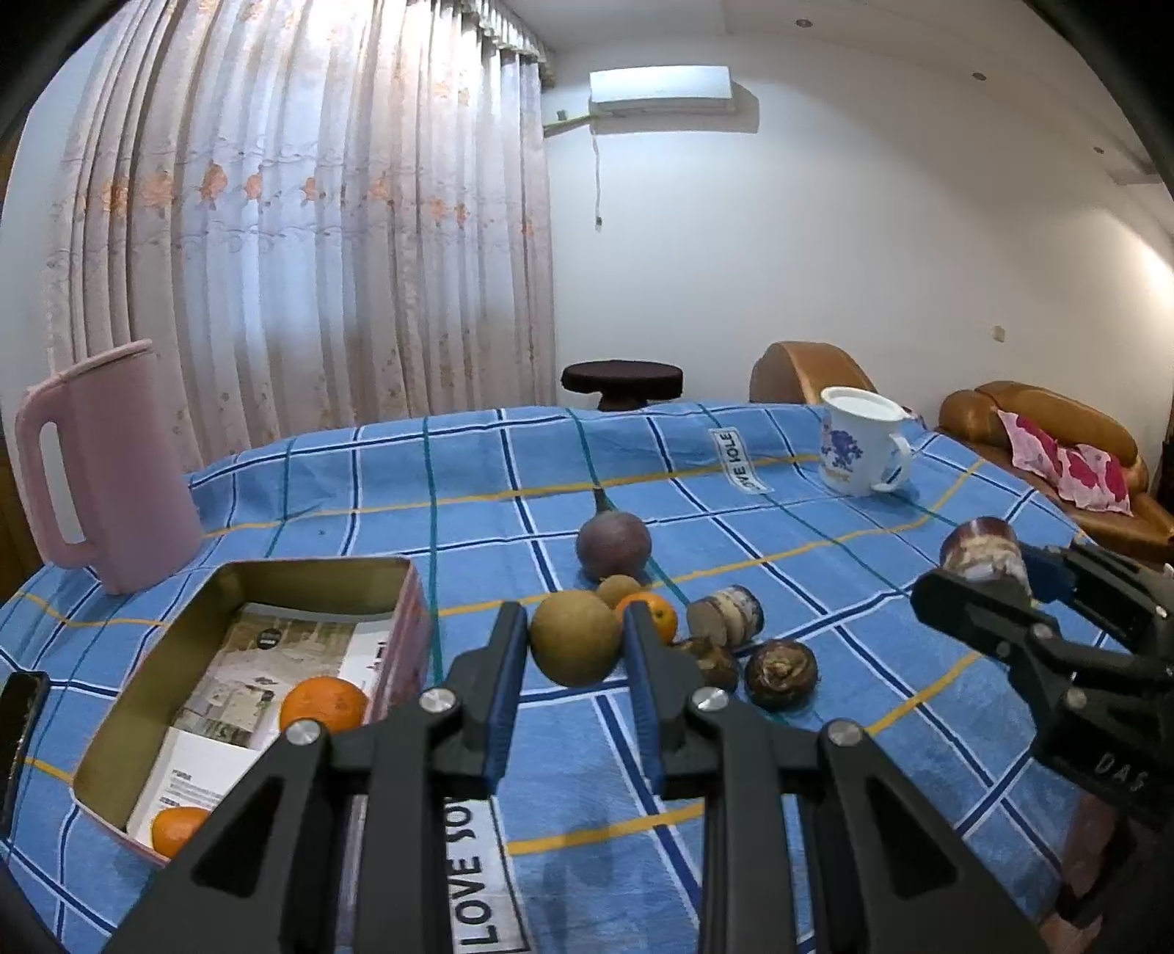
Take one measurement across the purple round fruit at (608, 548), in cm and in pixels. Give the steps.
Actual span ~ 4.9 cm
Endpoints: (575, 548), (651, 548)
Span in the image = 651 - 575 = 76 px
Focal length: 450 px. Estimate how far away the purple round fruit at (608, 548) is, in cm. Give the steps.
Depth = focal length * actual span / span in the image = 450 * 4.9 / 76 = 29.0 cm
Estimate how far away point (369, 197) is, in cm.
105.5
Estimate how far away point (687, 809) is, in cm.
14.5
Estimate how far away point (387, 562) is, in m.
0.238
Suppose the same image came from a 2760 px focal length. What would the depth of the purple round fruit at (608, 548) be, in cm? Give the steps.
Depth = focal length * actual span / span in the image = 2760 * 4.9 / 76 = 177.9 cm
